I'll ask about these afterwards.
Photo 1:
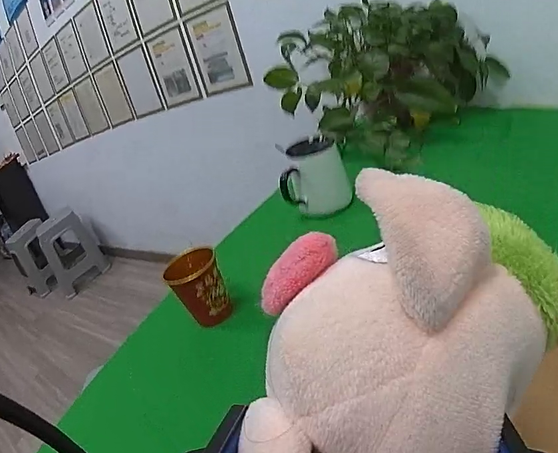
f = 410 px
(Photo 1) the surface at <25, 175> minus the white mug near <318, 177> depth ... 192.1 cm
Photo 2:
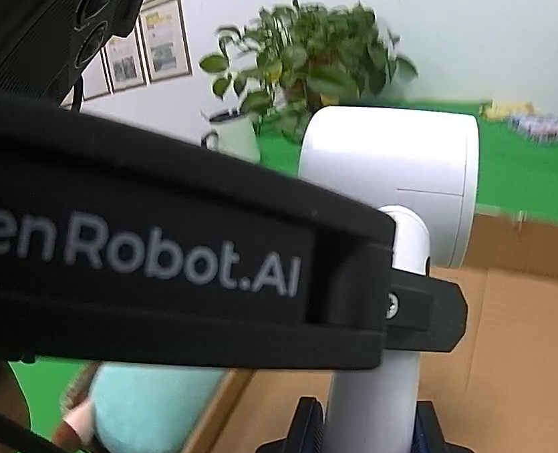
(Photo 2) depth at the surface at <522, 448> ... 21.9 cm
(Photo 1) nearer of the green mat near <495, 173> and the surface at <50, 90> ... the green mat near <495, 173>
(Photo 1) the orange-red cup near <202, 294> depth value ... 44.4 cm
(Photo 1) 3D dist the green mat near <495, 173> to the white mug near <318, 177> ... 27.0 cm
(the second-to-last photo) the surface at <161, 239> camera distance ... 195.3 cm
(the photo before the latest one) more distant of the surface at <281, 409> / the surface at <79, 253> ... the surface at <79, 253>
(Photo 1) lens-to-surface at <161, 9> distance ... 118.1 cm
